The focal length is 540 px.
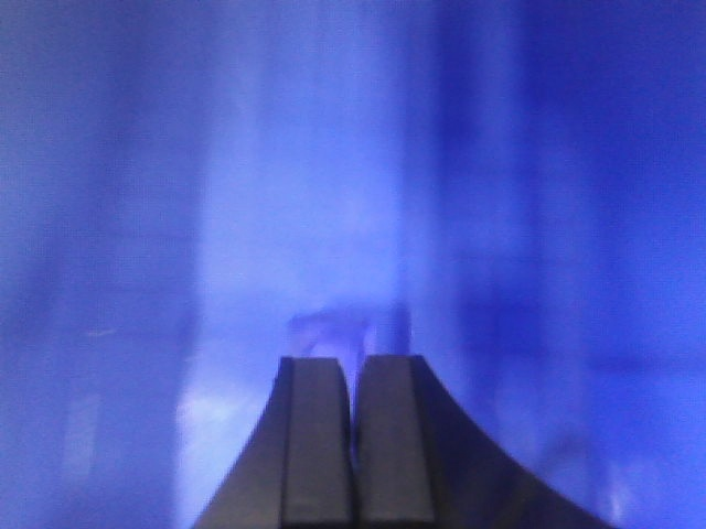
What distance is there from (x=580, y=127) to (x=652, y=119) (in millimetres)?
44

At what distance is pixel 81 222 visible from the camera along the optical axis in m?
0.333

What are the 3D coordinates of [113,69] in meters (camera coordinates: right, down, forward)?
(-0.158, -0.115, 0.361)

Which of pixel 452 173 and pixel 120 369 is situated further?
pixel 452 173

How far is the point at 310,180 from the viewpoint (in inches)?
15.37

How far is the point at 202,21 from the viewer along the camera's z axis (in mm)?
411

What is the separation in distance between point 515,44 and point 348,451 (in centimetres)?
41.7

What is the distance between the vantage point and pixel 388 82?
1.375 ft

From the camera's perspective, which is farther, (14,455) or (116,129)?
(116,129)

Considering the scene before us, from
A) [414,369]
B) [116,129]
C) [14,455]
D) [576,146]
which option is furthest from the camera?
[576,146]

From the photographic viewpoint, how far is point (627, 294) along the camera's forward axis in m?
0.345

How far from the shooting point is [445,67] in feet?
1.396

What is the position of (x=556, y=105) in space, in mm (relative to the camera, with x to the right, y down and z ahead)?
(150, -104, 407)

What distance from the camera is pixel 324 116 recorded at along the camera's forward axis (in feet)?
1.331

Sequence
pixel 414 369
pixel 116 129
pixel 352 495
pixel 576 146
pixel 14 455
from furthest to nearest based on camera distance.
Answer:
pixel 576 146 > pixel 116 129 > pixel 14 455 > pixel 414 369 > pixel 352 495

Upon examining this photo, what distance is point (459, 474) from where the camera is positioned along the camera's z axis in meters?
0.074

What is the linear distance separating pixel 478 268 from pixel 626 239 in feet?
0.309

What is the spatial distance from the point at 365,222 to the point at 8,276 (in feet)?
0.725

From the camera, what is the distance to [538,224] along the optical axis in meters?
0.384

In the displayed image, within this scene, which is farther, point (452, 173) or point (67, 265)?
point (452, 173)

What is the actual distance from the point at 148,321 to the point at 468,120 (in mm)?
267

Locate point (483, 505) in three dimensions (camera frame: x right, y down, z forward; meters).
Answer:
(0.016, 0.032, 0.068)

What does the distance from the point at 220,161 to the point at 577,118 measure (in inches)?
9.97
